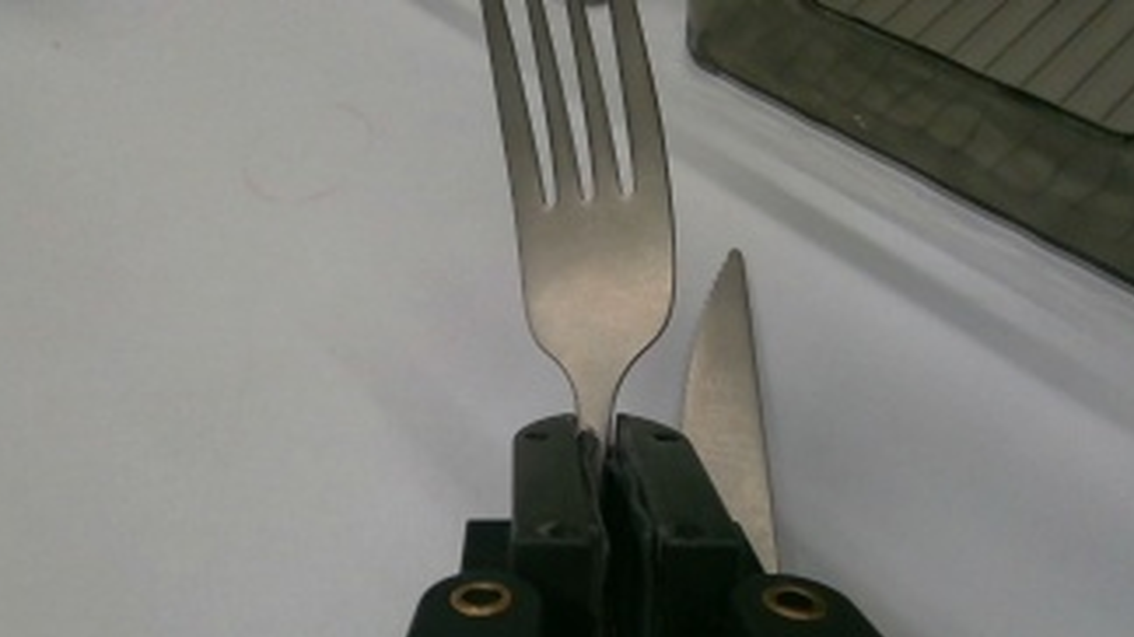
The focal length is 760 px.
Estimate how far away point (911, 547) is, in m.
0.145
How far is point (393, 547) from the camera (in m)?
0.161
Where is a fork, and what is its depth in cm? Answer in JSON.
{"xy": [582, 225], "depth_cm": 11.9}
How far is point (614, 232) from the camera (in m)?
0.118
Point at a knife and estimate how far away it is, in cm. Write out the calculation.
Pixel: (729, 411)
Edge pixels: (682, 417), (762, 408)
Size in the image = √((762 - 682)² + (417 - 408)²) = 81 px
Physical size ≈ 1.7 cm
Distance from the camera = focal length × physical size / size in the image = 760 × 1.7 / 81 = 16.0 cm
